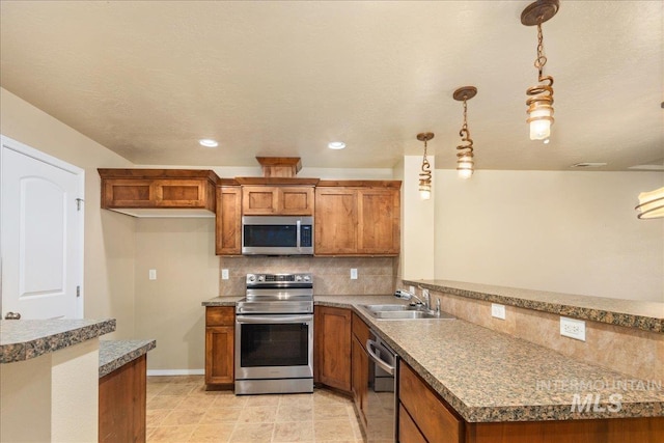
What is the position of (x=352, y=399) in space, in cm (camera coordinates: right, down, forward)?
(19, 167, 307)

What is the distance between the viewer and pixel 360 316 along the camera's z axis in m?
2.57

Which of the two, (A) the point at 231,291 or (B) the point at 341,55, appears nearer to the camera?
(B) the point at 341,55

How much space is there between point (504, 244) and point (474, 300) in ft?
7.50

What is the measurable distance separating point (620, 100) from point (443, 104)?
115 cm

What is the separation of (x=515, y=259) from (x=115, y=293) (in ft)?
14.5

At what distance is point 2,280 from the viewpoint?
1950 millimetres

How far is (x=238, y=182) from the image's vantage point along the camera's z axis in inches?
136

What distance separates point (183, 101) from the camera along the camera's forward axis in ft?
7.09

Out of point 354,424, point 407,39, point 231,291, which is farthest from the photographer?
point 231,291

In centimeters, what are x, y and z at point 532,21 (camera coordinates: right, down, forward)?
(85, -84, 138)

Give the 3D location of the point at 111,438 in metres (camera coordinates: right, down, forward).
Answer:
(-0.89, 0.88, 1.33)

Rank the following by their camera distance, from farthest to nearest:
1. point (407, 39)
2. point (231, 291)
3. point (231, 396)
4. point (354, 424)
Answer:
point (231, 291) → point (231, 396) → point (354, 424) → point (407, 39)

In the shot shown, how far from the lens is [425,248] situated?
3.42 metres

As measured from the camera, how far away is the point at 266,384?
3160 millimetres

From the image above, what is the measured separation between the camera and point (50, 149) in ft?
7.80

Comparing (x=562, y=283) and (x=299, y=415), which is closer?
(x=299, y=415)

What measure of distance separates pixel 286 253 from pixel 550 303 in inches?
96.9

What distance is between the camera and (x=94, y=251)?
9.62 feet

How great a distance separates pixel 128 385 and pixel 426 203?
2920mm

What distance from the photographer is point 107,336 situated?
3.10 metres

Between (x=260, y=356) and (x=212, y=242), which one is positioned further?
(x=212, y=242)

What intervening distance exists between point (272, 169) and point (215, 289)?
1.53 m
